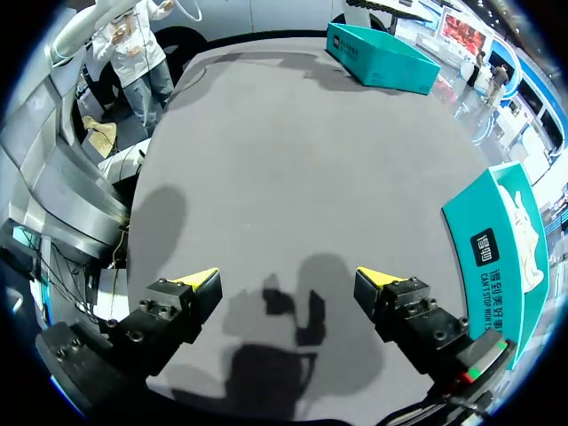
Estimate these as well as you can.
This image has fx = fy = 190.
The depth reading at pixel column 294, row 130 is 36.0 cm.
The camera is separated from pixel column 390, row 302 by 6.4 cm.
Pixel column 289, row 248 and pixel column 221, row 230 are 10.8 cm apart.
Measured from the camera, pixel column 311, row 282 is 23.8 cm away.
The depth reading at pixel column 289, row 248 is 26.0 cm.
